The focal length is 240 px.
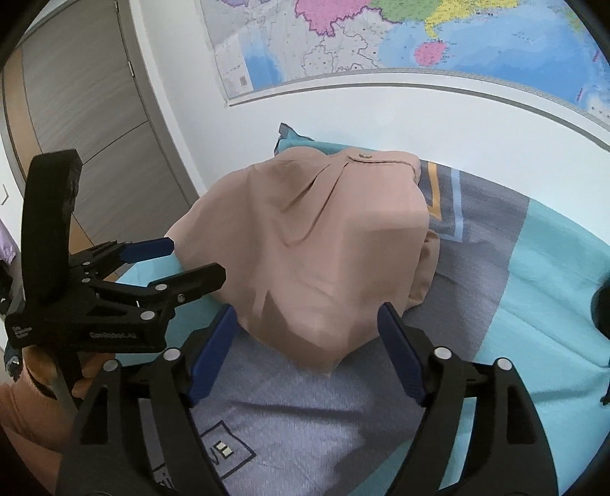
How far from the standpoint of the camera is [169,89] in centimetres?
79.7

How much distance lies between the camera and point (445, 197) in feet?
0.754

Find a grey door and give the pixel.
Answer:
(95, 114)

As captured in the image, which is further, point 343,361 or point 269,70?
point 269,70

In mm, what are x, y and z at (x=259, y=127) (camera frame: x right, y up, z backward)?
(-99, 272, -475)

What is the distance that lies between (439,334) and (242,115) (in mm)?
575

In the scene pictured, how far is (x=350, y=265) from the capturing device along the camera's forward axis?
0.163m

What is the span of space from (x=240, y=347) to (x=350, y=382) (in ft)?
0.302

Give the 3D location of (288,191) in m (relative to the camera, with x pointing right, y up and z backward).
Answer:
(-0.018, 0.065, -0.262)

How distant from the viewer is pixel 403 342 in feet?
0.253

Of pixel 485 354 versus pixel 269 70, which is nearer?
pixel 485 354

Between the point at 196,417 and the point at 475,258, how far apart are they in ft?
0.906

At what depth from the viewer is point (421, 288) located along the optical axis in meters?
0.167

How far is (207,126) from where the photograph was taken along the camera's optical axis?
708mm

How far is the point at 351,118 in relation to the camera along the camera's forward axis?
0.290 meters

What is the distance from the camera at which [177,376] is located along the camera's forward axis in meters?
0.063

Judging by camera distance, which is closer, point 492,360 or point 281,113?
point 492,360
